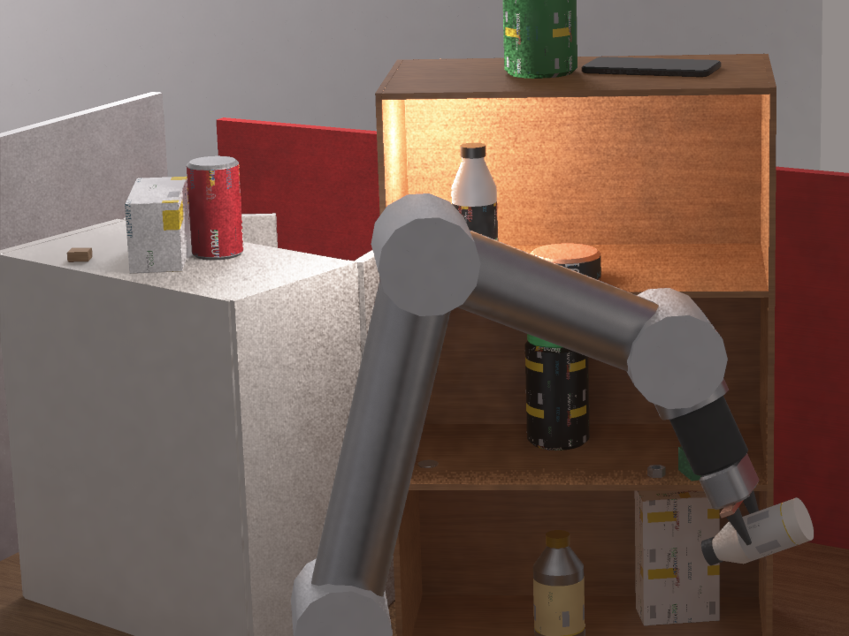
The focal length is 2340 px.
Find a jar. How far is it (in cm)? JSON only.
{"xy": [556, 396], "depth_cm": 289.6}
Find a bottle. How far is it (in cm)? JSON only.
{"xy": [558, 588], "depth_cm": 290.1}
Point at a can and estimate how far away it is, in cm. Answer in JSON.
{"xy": [215, 208], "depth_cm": 293.5}
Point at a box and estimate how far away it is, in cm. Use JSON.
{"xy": [675, 557], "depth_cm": 295.9}
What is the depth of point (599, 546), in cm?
306.2
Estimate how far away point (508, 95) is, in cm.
267.9
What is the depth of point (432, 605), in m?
3.07
